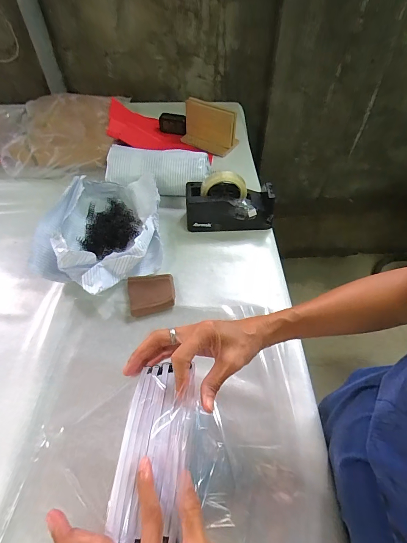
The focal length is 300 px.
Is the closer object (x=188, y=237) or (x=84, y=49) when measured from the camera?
(x=188, y=237)

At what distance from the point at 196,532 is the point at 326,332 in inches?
9.87

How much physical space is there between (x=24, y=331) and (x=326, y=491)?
565 millimetres

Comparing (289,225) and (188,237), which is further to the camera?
(289,225)

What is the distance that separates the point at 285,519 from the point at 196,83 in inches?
50.67

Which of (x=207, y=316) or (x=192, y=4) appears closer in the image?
(x=207, y=316)

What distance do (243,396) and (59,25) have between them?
1.281 m

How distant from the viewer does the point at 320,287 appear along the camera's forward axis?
173.2cm

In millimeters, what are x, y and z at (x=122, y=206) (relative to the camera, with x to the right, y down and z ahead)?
(-201, -161, 753)

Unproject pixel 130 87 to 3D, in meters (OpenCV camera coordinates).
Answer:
(-0.272, -0.690, 1.135)

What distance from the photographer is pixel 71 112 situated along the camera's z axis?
0.858 metres

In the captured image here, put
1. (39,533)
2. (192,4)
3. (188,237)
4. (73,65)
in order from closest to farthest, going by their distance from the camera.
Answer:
1. (39,533)
2. (188,237)
3. (192,4)
4. (73,65)

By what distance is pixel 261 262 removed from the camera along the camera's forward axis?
0.682 metres

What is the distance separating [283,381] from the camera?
511mm

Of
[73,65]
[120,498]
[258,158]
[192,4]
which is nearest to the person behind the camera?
[120,498]

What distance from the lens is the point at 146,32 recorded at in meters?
1.043

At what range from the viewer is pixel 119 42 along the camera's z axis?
103.9 centimetres

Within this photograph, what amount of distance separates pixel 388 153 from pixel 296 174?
1.558 feet

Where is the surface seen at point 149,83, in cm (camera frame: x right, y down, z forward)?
(-19.5, -68.4, 110.5)

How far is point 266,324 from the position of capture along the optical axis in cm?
35.2

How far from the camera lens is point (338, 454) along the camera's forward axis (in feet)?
1.241

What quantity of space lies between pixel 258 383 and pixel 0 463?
410 millimetres

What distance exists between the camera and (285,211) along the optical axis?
5.381 ft
